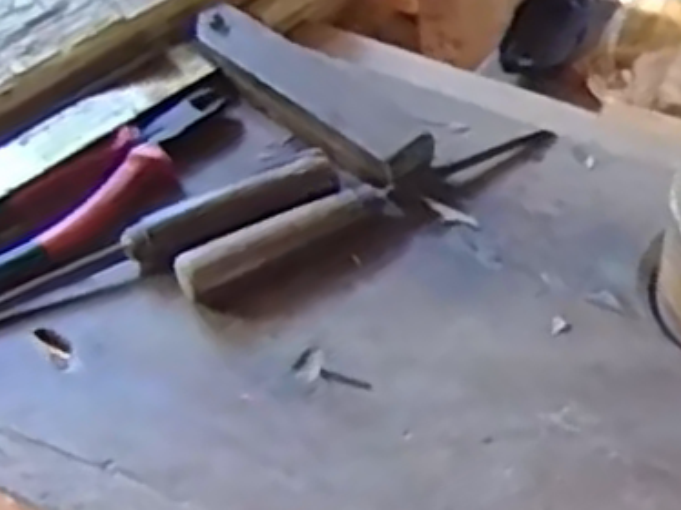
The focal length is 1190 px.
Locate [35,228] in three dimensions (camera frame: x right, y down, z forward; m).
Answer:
(-0.180, -0.015, 0.710)

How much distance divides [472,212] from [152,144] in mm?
204

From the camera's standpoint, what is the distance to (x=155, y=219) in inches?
27.24

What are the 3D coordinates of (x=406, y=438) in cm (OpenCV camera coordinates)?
(3.4, 9.3, 60.7)

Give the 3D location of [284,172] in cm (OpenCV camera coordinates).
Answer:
(-3.2, -4.8, 69.8)

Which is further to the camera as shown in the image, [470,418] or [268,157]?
[268,157]

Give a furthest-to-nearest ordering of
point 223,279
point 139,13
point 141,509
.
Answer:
point 139,13 → point 223,279 → point 141,509

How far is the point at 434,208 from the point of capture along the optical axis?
2.285 feet

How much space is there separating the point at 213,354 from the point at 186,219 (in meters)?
0.079

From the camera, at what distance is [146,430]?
63.2cm

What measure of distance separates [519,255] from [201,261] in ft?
0.585

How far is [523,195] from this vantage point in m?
0.708

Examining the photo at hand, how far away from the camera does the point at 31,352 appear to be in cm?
67.5

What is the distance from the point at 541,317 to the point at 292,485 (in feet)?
0.536

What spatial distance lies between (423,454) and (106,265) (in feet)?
0.723

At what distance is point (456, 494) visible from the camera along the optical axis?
582mm

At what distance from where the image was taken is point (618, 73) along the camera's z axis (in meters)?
0.892

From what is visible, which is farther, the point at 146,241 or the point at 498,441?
the point at 146,241

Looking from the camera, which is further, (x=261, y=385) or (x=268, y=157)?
(x=268, y=157)

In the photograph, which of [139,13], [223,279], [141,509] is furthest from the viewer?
[139,13]

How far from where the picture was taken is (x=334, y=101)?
0.742 m

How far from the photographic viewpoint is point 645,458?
58.2 centimetres

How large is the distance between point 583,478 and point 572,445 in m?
0.019
